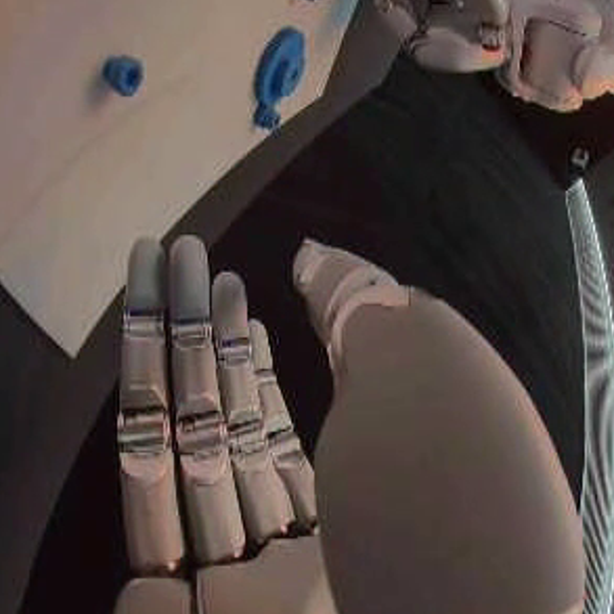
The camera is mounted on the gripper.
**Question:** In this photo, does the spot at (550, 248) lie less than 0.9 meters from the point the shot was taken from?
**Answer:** no

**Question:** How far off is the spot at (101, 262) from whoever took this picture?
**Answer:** approximately 0.17 meters

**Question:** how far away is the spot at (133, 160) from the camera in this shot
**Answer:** approximately 0.15 meters

